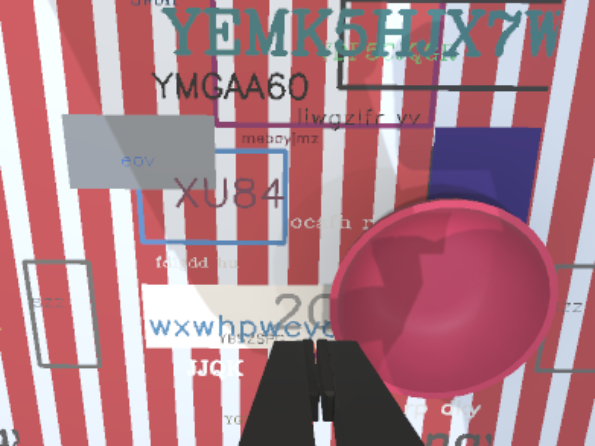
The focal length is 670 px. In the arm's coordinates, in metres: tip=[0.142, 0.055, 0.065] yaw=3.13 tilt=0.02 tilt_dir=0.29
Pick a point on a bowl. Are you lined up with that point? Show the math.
Bowl: at (445, 297)
Going straight down, the gripper lands at: (296, 147)
Error right in the picture ≈ 0.064 m
Error up in the picture ≈ -0.064 m
Picture right, in the arm's axes = (cos(yaw), sin(yaw)) = (cos(3.13), sin(3.13)) = (-1.000, 0.012)
Picture up, in the arm's axes = (-sin(yaw), cos(yaw)) = (-0.012, -1.000)
Move = error right * picture right + error up * picture up = 0.064 * (-1.000, 0.012) + (-0.064) * (-0.012, -1.000) = (-0.063, 0.065) m
Goal = tip + move = (0.142, 0.055) + (-0.063, 0.065) = (0.079, 0.120) m
Length of the move = sqrt((-0.063)^2 + 0.065^2) = 0.091 m
Lined up (within 0.02 m)? 0.091 >= 0.02, so no
